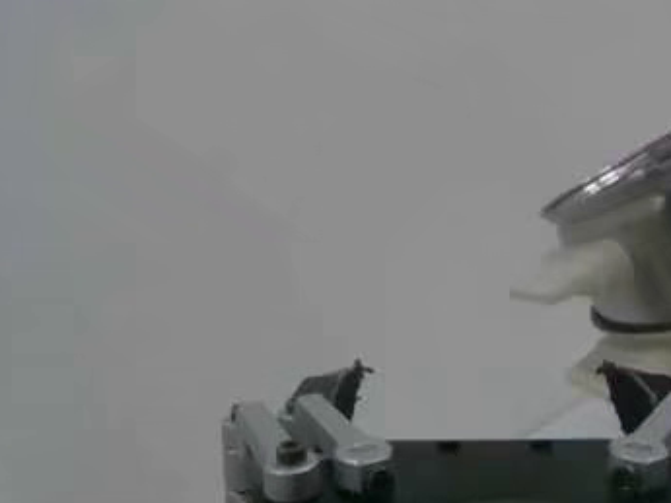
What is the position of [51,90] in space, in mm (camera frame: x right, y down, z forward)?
(-268, -156, 667)

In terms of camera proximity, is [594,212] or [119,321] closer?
[594,212]

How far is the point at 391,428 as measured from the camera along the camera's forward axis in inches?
26.50

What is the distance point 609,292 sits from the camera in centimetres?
30.1

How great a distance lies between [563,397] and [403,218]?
257 mm

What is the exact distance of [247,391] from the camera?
0.679m

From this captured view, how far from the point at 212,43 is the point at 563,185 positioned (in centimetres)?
38.6

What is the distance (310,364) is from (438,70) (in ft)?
1.085

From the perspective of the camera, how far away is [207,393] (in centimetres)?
68.1

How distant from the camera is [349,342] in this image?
0.672m

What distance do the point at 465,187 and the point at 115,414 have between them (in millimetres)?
418

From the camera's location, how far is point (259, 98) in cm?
66.2

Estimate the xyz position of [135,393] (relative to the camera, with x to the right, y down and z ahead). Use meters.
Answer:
(-0.193, 0.140, 0.683)

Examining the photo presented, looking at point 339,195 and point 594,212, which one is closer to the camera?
point 594,212

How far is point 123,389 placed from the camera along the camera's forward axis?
683 mm

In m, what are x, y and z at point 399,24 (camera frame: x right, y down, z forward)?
(0.067, -0.235, 0.653)

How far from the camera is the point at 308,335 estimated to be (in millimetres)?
673

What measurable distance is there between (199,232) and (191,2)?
0.746 feet

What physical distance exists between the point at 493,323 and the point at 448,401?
0.309ft

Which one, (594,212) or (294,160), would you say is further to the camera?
(294,160)

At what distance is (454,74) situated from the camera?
2.141 ft
